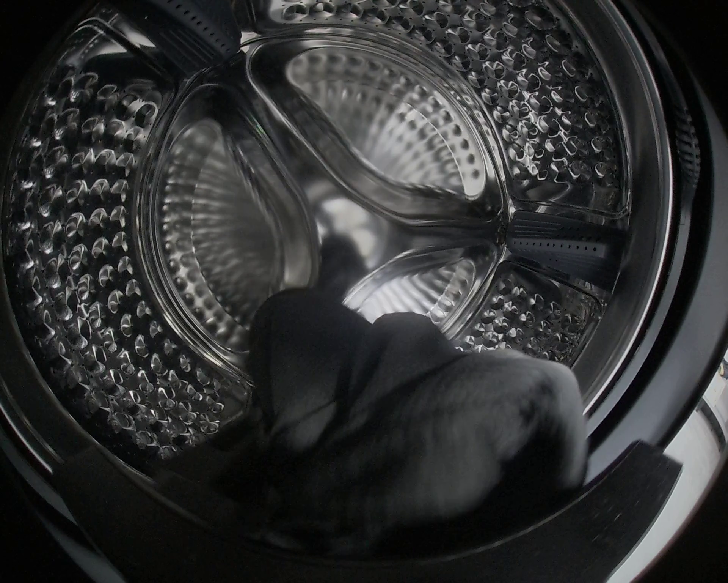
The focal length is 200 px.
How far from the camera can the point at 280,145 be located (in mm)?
159

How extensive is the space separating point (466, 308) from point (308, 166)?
1.000ft

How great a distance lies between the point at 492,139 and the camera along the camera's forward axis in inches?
7.85

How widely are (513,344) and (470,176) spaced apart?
23.6 centimetres

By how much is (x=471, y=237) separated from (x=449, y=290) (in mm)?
86

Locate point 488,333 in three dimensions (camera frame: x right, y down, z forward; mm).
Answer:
(189, 64, 265)

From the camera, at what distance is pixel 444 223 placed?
0.23 m

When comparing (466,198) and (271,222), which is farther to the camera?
(466,198)

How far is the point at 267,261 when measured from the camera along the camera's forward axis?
0.663 feet

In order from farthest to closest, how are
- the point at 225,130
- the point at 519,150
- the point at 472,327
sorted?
1. the point at 472,327
2. the point at 519,150
3. the point at 225,130

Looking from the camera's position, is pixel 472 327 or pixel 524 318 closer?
pixel 524 318

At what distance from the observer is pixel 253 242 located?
0.19 m

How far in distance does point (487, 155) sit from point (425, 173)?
11.9cm

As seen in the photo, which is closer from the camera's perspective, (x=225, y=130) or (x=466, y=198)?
(x=225, y=130)

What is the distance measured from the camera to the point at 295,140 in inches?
6.23

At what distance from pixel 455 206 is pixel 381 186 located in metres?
0.11

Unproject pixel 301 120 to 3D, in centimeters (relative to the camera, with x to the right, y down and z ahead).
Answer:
(-6.1, -16.8, 15.2)

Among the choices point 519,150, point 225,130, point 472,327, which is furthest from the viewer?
point 472,327

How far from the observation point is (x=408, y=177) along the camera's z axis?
198mm

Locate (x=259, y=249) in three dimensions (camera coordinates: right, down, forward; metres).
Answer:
(-0.112, -0.044, 0.195)

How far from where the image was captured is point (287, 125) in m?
0.15

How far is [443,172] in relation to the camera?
21.4 cm

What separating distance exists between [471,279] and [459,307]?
0.166 ft
